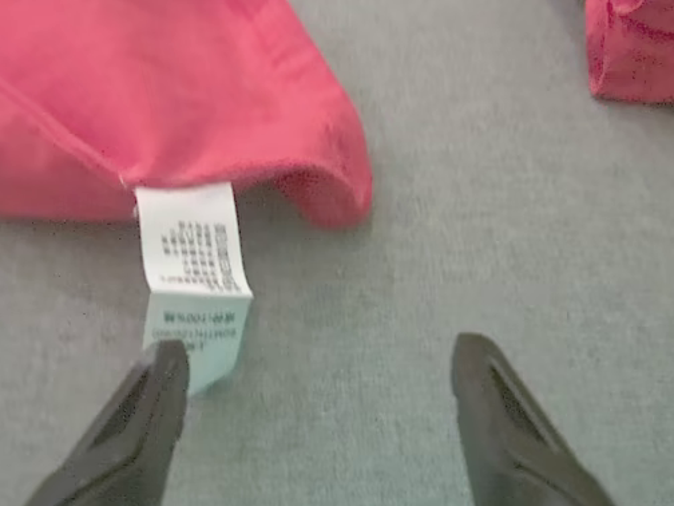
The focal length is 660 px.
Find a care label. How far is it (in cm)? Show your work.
Position in the image: (187, 220)
Edge pixels: (151, 291), (247, 286)
Size in the image = √((247 - 151)² + (291 - 286)²) = 96 px
True size ≈ 2.3 cm
Depth = focal length × true size / size in the image = 660 × 2.3 / 96 = 15.8 cm
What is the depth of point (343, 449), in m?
0.170
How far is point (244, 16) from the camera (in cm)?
24.7
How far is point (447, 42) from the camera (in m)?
0.274
